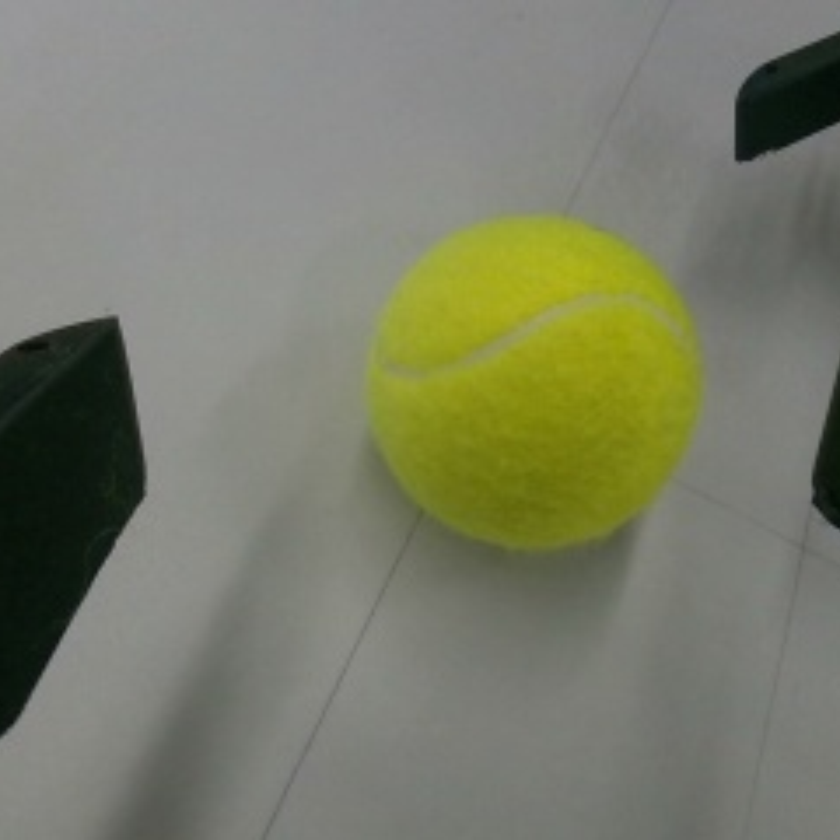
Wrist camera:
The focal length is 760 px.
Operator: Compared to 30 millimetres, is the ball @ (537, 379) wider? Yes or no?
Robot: Yes.
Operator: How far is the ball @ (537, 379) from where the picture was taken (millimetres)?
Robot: 125
